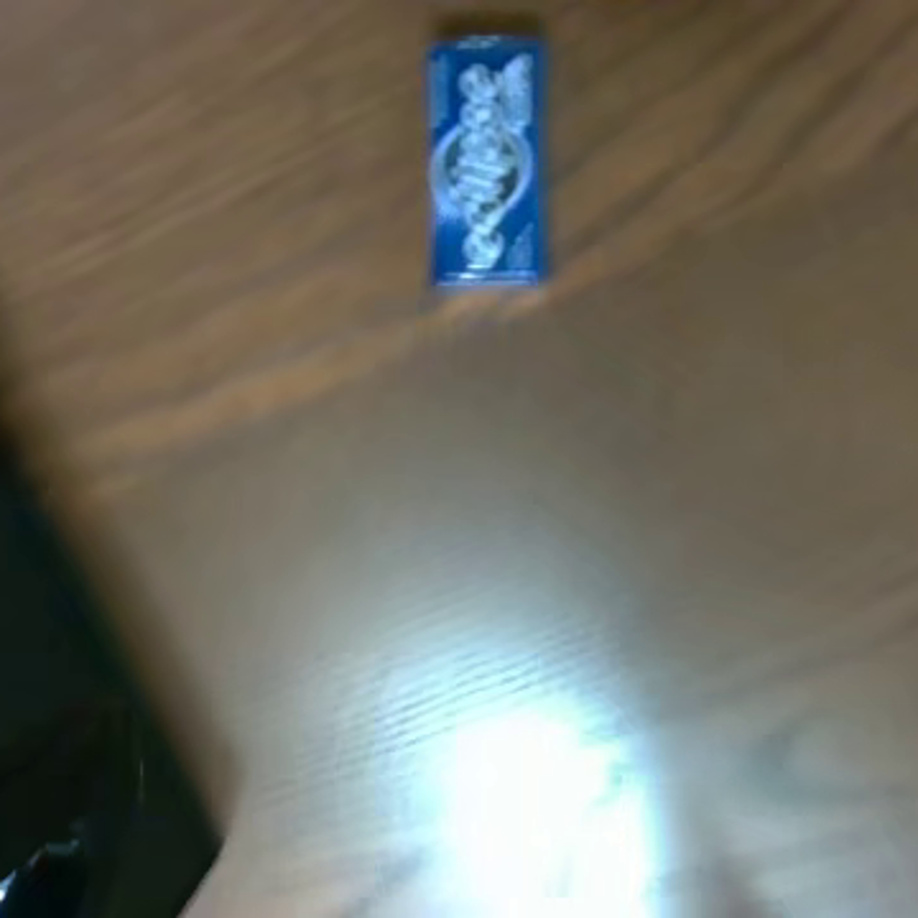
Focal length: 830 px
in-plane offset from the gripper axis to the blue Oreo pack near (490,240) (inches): 0.6 left; 0.9 up
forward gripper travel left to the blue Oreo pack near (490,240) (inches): 7.9
